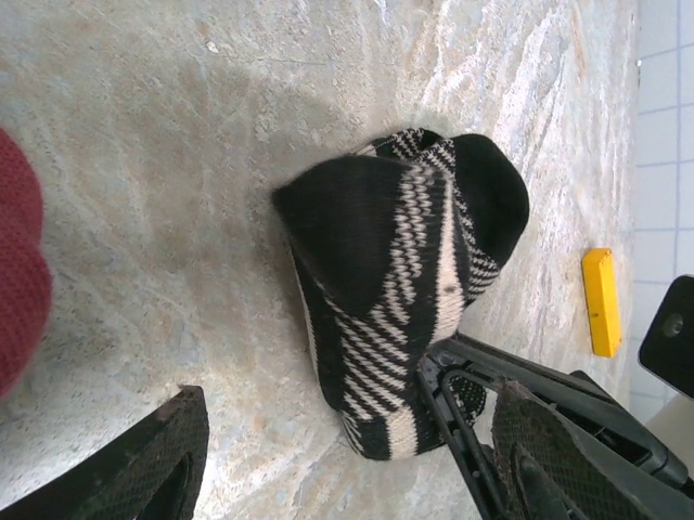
Okay, the knit at [403, 226] versus the yellow block: which one's closer to the camera? -> The knit
Distance, the knit at [403, 226] to the yellow block at [599, 265]? Use inches. -> Around 11.4 in
If you measured the yellow block with a tape, what would you get along its longest side? Use inches. -> Around 3.7 in
